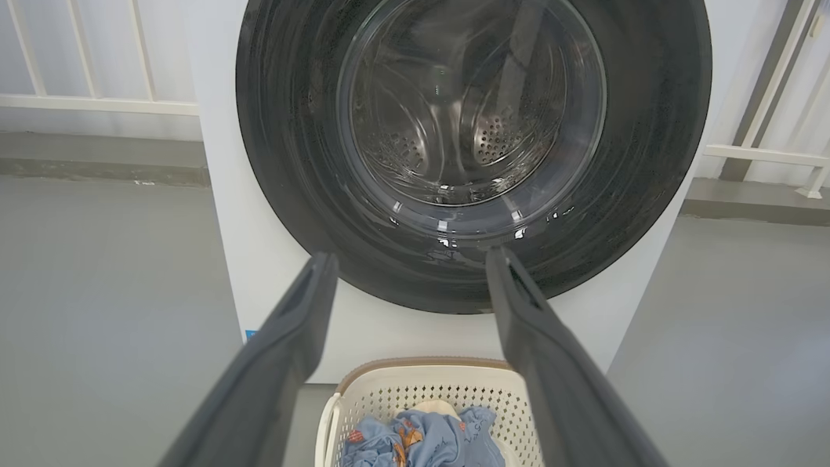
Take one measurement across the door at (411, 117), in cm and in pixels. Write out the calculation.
True size ~ 44.7 cm
Edges: (238, 117), (705, 117)
Apparent size = 705 - 238 = 467 px
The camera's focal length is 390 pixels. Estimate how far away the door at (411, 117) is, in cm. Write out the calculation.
Depth = focal length * true size / apparent size = 390 * 44.7 / 467 = 37.3 cm
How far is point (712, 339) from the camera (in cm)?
76.1
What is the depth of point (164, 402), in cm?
55.4
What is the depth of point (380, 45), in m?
0.395
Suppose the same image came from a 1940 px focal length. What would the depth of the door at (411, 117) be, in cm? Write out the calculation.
Depth = focal length * true size / apparent size = 1940 * 44.7 / 467 = 185.7 cm
